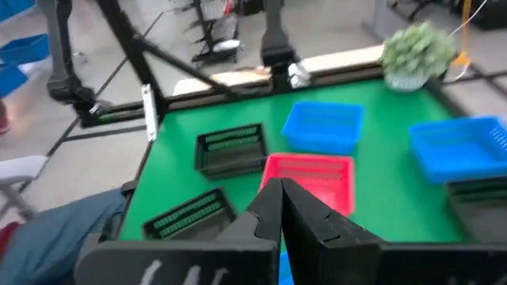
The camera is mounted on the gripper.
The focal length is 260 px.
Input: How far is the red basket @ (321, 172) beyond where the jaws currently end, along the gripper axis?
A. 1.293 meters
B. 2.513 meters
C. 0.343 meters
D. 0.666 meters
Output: C
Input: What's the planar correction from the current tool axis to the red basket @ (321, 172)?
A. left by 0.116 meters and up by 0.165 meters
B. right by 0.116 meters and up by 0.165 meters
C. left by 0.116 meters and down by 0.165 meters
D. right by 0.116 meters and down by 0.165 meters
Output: D
